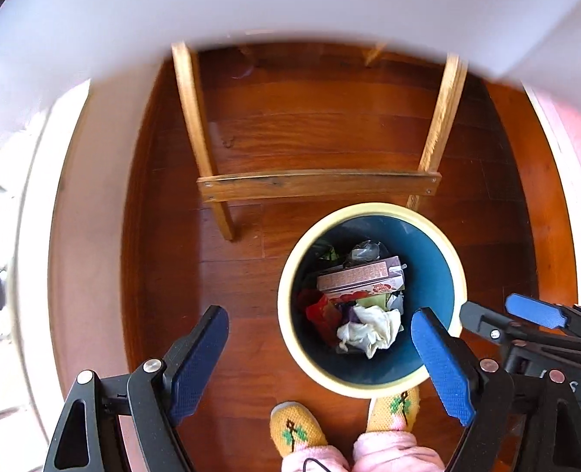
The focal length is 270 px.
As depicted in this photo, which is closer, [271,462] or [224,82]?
[271,462]

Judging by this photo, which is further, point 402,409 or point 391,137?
point 391,137

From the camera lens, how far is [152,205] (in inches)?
24.53

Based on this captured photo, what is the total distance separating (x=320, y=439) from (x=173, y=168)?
0.736 m

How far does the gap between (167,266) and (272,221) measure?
27.7cm

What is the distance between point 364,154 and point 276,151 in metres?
0.217

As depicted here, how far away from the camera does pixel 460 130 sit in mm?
636

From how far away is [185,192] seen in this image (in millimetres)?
627

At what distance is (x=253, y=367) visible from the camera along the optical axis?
54.4cm

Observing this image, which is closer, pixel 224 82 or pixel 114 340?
pixel 114 340

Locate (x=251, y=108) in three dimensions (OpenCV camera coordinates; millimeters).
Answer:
(-114, -344, 663)

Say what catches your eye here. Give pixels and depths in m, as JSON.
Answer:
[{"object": "red wrapper", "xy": [319, 314], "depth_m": 0.397}, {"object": "crumpled white tissue", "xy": [371, 329], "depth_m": 0.377}, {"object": "pink carton", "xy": [360, 281], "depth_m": 0.423}]

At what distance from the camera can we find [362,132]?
0.638 metres

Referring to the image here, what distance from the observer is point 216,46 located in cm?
71.2

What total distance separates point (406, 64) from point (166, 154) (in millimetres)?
803

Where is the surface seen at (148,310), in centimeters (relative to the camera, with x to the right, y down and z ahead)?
(-35.0, 17.7, 56.5)

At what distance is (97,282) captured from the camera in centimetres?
42.3

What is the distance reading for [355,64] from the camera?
694 millimetres
